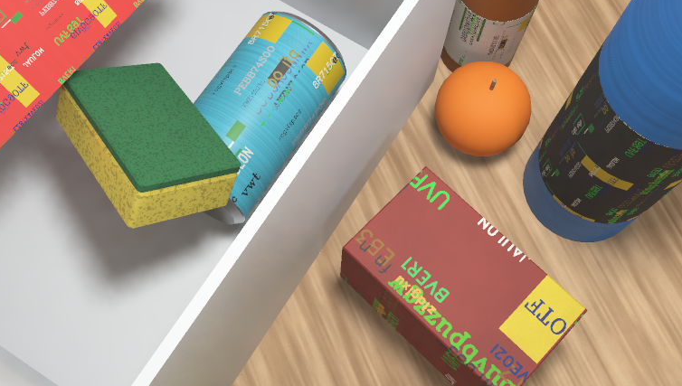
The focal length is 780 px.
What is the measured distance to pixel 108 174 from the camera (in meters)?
0.386

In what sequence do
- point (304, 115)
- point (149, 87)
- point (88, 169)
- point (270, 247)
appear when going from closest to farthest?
point (270, 247)
point (149, 87)
point (304, 115)
point (88, 169)

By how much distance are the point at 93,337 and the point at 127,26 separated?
0.214m

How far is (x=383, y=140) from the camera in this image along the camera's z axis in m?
0.476

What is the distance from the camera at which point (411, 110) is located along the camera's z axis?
513 millimetres

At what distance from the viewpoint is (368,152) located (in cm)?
45.2

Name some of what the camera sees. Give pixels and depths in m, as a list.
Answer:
- can (269, 101): 0.450 m
- sponge (146, 143): 0.386 m
- box (459, 290): 0.415 m

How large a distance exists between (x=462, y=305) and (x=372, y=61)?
0.479ft

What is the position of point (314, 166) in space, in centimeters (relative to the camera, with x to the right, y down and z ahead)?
(-1.2, -1.2, 34.6)

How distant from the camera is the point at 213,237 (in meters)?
0.487

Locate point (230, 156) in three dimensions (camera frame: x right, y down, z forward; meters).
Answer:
(-0.057, -0.019, 0.401)

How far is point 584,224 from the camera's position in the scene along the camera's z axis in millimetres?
465

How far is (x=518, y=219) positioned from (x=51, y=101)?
317mm

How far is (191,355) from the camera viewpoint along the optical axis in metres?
0.329

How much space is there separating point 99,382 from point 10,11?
0.216 metres

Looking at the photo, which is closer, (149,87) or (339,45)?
(149,87)

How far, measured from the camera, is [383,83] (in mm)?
385

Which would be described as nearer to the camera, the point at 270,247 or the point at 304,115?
the point at 270,247
